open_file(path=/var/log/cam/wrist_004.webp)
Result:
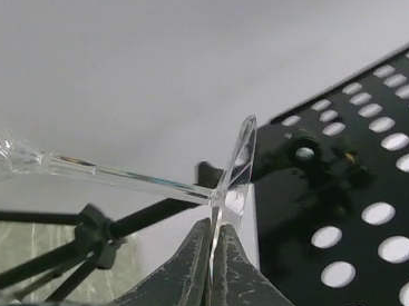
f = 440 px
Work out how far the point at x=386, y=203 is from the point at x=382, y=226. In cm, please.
2.6 cm.
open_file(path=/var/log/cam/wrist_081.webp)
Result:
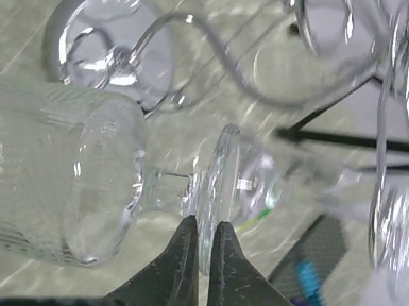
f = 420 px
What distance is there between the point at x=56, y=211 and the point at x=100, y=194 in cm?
1.5 cm.
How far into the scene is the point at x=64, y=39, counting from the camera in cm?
40.7 cm.
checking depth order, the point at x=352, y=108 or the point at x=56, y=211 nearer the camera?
The point at x=56, y=211.
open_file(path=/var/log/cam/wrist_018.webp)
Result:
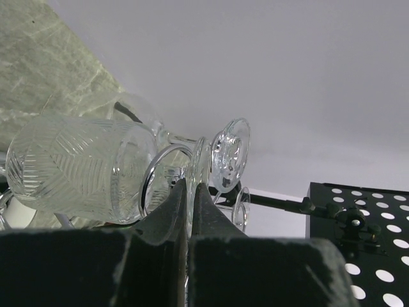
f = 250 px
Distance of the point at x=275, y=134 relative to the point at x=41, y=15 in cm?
53.5 cm.
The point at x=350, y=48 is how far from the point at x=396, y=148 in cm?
33.7 cm.
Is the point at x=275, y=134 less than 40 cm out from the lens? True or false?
False.
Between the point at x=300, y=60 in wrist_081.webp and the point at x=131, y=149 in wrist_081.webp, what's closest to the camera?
The point at x=131, y=149 in wrist_081.webp.
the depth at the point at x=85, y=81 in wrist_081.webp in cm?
42.5 cm.
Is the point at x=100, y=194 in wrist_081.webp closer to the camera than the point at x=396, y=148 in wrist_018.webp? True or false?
True.
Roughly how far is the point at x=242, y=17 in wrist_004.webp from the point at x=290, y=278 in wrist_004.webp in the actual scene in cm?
33.8 cm.
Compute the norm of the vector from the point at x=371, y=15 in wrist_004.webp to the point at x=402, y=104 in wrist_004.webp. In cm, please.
21.2 cm.
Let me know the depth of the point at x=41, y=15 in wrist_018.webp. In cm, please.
38.3 cm.
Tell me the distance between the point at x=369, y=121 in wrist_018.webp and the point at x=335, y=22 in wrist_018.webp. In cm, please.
26.4 cm.
